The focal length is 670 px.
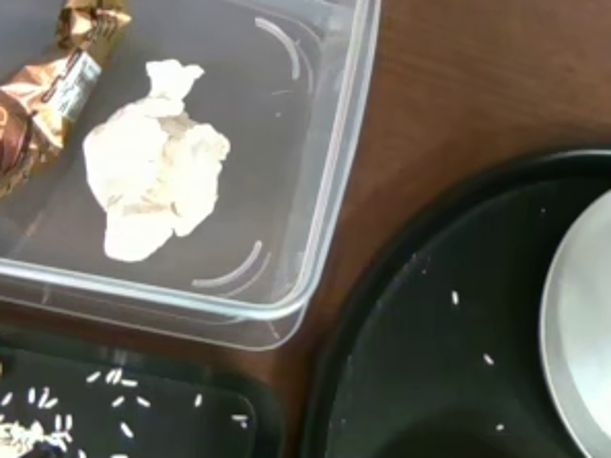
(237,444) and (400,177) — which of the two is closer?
(237,444)

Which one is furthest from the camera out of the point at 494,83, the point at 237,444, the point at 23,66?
the point at 494,83

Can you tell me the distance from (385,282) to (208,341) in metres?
0.092

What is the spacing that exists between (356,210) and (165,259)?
10.0 cm

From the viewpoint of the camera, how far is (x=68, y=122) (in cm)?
33.1

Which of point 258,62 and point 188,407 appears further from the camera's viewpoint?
point 258,62

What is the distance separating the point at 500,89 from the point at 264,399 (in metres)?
0.221

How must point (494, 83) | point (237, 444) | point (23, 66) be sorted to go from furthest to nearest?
point (494, 83)
point (23, 66)
point (237, 444)

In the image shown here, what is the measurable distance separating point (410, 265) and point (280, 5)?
6.22 inches

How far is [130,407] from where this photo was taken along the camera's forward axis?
321mm

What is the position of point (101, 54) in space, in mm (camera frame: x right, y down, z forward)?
(-95, -83, 336)

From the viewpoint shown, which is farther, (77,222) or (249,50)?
(249,50)

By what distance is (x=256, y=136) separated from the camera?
356 mm

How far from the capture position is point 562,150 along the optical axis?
360 mm

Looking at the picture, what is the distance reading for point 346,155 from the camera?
0.268 meters

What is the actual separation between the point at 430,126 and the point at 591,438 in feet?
0.628

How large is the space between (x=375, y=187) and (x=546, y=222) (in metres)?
0.099

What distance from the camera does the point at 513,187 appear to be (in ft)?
1.191

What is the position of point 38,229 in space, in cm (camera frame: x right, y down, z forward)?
(-12.4, 0.0, 33.6)

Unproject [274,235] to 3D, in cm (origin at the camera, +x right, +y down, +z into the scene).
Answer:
(-1.4, 0.3, 34.5)

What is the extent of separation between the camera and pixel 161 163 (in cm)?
30.6

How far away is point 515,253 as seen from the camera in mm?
358

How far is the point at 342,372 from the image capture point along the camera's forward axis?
0.331 m
